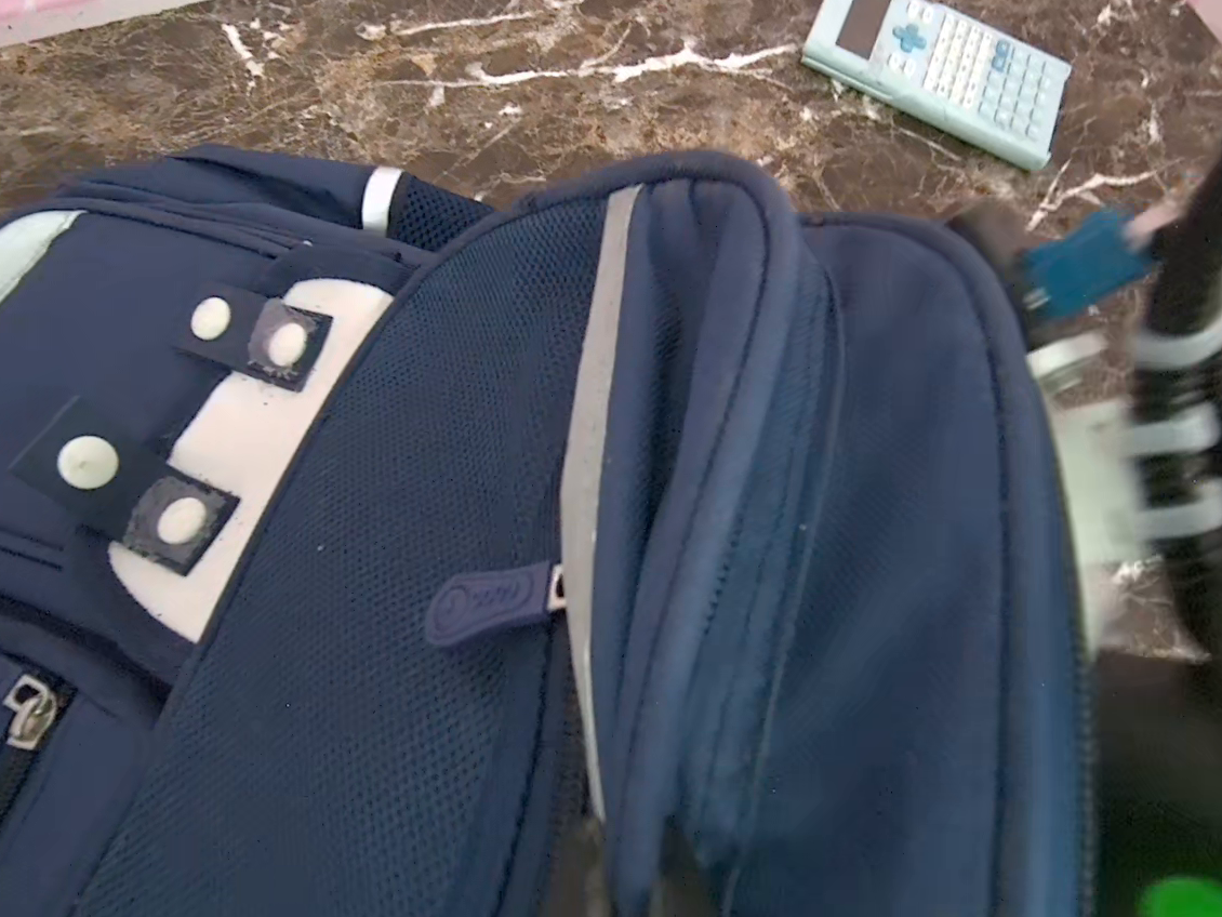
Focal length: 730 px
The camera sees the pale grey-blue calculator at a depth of 0.454 m.
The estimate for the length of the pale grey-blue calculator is 0.161 m.
